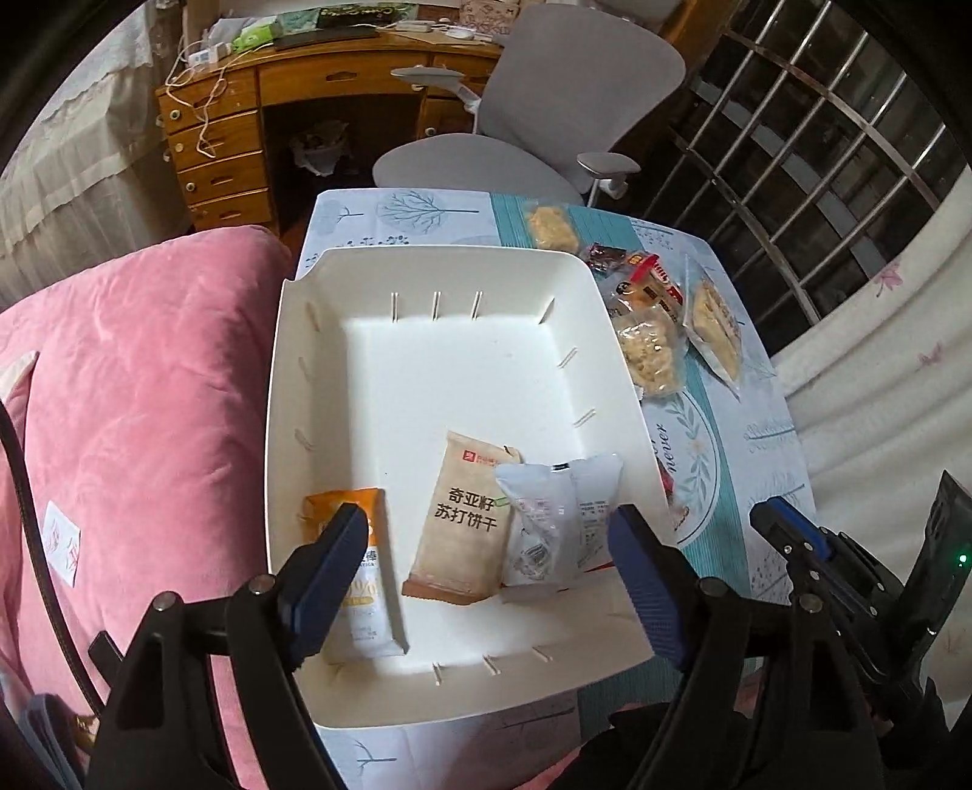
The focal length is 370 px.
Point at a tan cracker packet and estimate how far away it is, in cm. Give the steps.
Position in the image: (461, 522)
Edge pixels: (428, 513), (508, 536)
Size in the image = √((508 − 428)² + (536 − 513)²) = 83 px
True size ≈ 6.0 cm
Distance = focal length × true size ÷ size in the image = 370 × 6.0 ÷ 83 = 26.7 cm
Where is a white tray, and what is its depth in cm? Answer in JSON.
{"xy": [291, 389], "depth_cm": 23.4}
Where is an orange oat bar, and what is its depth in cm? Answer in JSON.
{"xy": [370, 583], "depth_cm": 22.2}
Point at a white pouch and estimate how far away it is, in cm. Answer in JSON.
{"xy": [547, 517], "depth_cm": 22.6}
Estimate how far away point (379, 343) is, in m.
0.316
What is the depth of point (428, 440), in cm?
29.1
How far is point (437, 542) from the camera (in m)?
0.249
